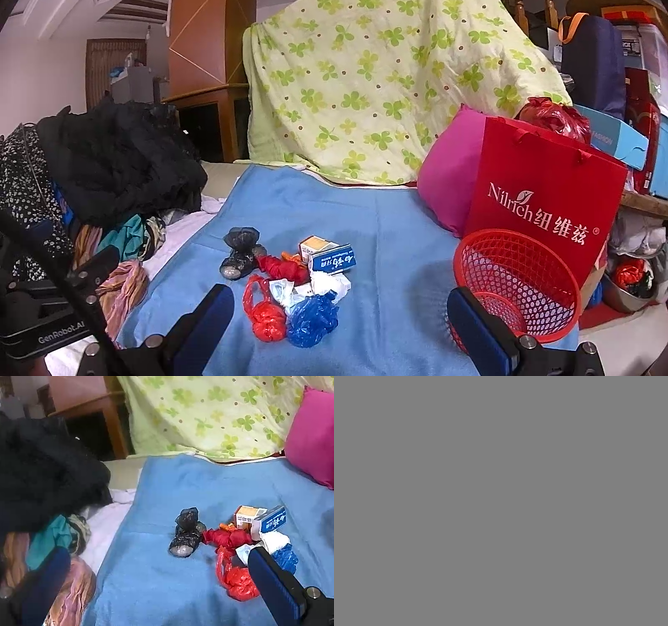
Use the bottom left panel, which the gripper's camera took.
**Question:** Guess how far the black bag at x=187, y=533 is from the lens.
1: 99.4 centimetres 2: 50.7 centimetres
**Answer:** 2

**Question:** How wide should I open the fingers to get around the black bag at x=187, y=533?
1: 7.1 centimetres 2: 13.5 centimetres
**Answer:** 1

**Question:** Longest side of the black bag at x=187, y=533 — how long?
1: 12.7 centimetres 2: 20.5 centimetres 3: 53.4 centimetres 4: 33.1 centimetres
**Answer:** 1

